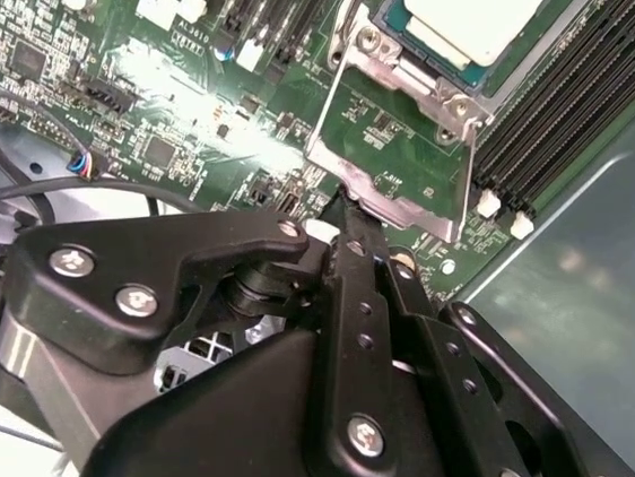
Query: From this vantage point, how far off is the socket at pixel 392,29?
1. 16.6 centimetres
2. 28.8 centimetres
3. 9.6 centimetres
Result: 1. 16.6 centimetres
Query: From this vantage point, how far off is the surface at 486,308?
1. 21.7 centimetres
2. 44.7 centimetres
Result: 1. 21.7 centimetres
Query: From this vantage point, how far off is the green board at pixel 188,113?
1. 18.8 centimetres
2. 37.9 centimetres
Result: 1. 18.8 centimetres
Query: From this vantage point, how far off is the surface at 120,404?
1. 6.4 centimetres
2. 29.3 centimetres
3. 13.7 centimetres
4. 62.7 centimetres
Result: 1. 6.4 centimetres
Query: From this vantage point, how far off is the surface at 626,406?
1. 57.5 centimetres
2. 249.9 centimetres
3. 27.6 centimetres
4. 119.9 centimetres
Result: 3. 27.6 centimetres
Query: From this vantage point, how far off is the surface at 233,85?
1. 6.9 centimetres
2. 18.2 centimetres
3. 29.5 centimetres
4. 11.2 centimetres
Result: 2. 18.2 centimetres
